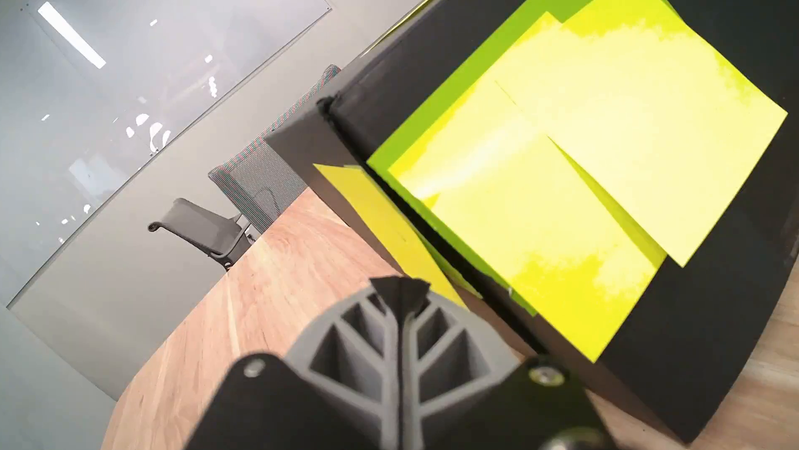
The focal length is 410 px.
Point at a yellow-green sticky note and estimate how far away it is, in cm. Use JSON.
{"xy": [640, 100], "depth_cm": 12.1}
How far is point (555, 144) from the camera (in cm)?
11.6
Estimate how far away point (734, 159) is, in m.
0.12
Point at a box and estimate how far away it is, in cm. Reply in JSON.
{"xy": [685, 340], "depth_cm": 11.1}
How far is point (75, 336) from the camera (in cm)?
212.5
